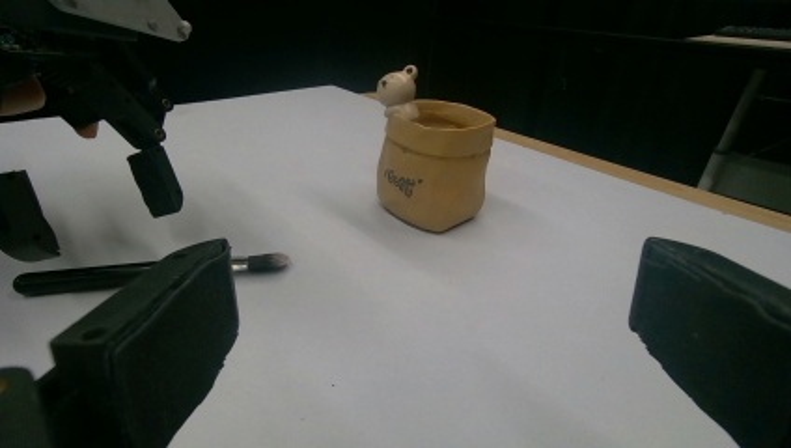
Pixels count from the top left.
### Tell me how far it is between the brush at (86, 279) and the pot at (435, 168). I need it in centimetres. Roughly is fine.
22 cm

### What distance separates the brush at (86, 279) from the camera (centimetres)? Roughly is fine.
22 cm, roughly.

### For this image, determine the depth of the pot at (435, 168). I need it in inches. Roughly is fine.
The pot at (435, 168) sits about 11 in away.

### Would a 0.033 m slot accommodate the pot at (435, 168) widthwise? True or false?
False.

